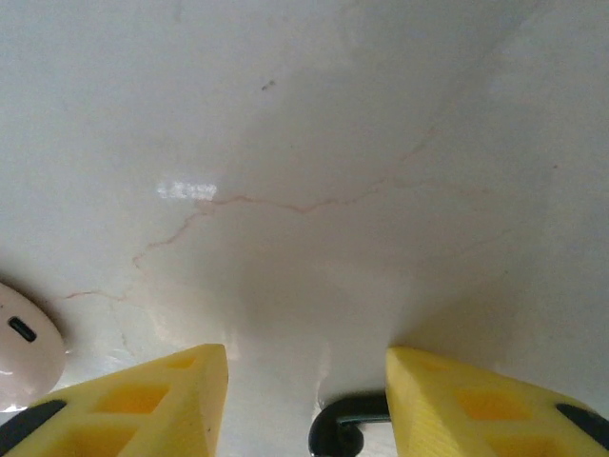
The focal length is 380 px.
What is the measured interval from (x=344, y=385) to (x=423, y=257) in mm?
48

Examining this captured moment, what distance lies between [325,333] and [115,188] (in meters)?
0.058

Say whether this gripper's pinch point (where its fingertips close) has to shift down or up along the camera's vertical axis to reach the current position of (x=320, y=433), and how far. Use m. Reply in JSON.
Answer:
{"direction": "down", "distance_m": 0.023}

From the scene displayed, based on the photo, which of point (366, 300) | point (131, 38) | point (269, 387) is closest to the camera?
point (131, 38)

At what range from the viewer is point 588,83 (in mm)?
51

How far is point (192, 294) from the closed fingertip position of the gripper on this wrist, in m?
0.034

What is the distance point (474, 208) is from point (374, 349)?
1.73 inches

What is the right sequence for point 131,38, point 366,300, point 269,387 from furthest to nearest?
point 269,387 > point 366,300 > point 131,38

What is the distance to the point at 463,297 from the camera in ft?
0.248

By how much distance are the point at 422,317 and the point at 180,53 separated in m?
0.070

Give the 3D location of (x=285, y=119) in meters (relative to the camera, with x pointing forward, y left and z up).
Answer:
(0.063, 0.003, 0.018)

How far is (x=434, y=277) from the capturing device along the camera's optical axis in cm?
7.4

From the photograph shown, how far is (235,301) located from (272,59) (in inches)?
2.24

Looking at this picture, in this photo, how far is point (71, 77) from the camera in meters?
0.068

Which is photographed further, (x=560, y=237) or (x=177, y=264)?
(x=177, y=264)

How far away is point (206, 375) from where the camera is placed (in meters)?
0.076

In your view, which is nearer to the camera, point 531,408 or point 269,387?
point 531,408

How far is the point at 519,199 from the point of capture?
6.2 centimetres

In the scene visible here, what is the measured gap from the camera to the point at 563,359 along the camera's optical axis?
7.9 centimetres

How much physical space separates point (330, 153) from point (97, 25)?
4.4 cm

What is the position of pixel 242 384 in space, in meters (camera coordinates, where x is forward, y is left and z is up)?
(0.113, 0.018, -0.047)

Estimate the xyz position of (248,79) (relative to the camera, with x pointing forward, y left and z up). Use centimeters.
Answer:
(6.1, 0.9, 2.4)

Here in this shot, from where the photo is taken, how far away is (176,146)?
2.79 inches

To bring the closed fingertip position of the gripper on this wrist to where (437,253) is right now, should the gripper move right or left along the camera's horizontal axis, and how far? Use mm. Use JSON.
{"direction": "right", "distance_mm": 24}

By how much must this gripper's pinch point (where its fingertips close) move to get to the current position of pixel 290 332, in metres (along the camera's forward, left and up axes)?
(0.000, 0.004, 0.007)

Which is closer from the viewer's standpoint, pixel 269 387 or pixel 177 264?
pixel 177 264

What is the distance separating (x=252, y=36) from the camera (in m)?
0.057
